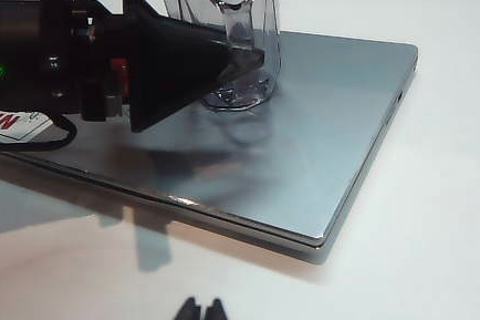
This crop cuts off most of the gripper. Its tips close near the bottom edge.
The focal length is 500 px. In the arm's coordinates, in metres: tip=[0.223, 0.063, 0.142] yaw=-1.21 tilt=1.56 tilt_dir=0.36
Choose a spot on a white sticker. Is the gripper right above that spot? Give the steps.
White sticker: pixel (1, 122)
Spot straight below the gripper: below the image
Offset right in the image ≈ -0.197 m
Offset up in the image ≈ 0.262 m
Image right, in the arm's axes = (cos(yaw), sin(yaw)) = (cos(-1.21), sin(-1.21)) = (0.353, -0.936)
Image up, in the arm's axes = (-sin(yaw), cos(yaw)) = (0.936, 0.353)
Move = offset right × image right + offset up × image up = -0.197 × (0.353, -0.936) + 0.262 × (0.936, 0.353) = (0.176, 0.277) m
Goal = tip + move = (0.223, 0.063) + (0.176, 0.277) = (0.399, 0.340) m
Distance to move = √(0.176² + 0.277²) = 0.328 m
Lined up (within 0.02 m)? 0.328 ≥ 0.02, so no
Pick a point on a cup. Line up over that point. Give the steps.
Cup: pixel (223, 13)
Spot straight below the gripper: below the image
Offset right in the image ≈ -0.015 m
Offset up in the image ≈ 0.228 m
Image right, in the arm's axes = (cos(yaw), sin(yaw)) = (cos(-1.21), sin(-1.21)) = (0.353, -0.936)
Image up, in the arm's axes = (-sin(yaw), cos(yaw)) = (0.936, 0.353)
Move = offset right × image right + offset up × image up = -0.015 × (0.353, -0.936) + 0.228 × (0.936, 0.353) = (0.208, 0.095) m
Goal = tip + move = (0.223, 0.063) + (0.208, 0.095) = (0.431, 0.158) m
Distance to move = √(0.208² + 0.095²) = 0.229 m
Lined up to begin with (within 0.02 m)? 0.229 ≥ 0.02, so no
